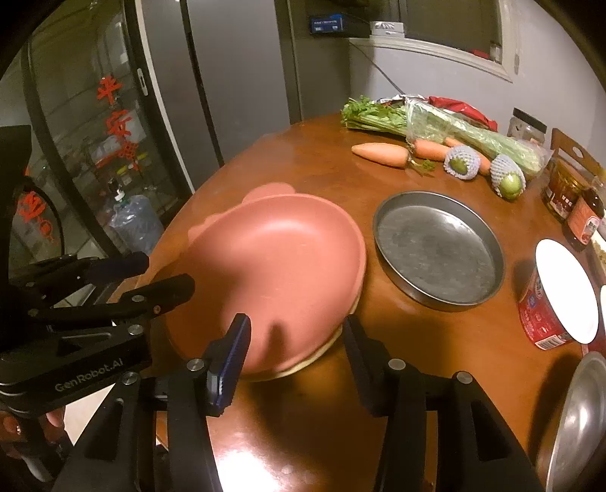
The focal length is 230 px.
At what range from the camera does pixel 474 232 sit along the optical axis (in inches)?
7.85

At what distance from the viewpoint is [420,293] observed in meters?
0.152

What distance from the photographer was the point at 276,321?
161 mm

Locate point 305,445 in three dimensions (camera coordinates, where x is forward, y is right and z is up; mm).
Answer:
(110, 4, -115)

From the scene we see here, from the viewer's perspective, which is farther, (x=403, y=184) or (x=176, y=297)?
(x=403, y=184)

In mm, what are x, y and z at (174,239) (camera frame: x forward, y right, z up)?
(242, -143, 22)

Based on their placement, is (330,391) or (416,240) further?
(416,240)

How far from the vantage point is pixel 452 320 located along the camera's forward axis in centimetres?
15.2

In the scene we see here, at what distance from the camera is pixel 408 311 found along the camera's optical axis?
0.534 feet

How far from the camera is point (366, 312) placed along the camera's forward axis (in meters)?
0.167

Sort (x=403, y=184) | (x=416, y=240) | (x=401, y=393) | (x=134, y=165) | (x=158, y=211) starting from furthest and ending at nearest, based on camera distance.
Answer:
(x=158, y=211) > (x=134, y=165) > (x=403, y=184) > (x=416, y=240) > (x=401, y=393)

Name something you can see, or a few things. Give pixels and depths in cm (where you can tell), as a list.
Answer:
- round metal pan (436, 250): 19.6 cm
- cream plate (322, 350): 12.5 cm
- pink plate (280, 257): 19.3 cm
- steel bowl (580, 416)

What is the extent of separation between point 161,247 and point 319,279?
0.187m

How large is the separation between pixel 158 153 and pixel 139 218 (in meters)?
0.568

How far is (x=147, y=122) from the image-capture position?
1.114 meters

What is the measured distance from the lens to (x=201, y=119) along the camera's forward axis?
96.7cm

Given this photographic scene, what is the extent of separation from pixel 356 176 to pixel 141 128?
5.126 feet

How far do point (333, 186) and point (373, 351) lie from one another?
0.760 feet
